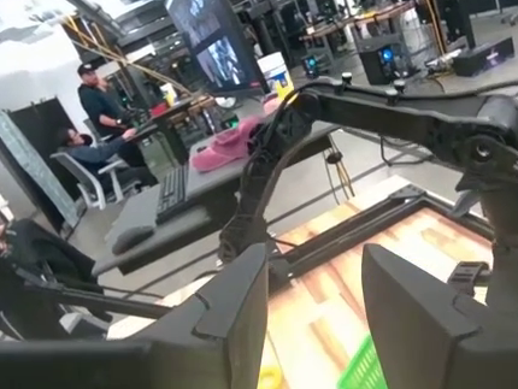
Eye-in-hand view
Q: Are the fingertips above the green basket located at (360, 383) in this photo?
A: Yes
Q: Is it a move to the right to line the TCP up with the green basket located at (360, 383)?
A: Yes
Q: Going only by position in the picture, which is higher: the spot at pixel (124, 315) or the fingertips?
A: The fingertips
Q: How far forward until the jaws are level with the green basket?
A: Around 26 centimetres
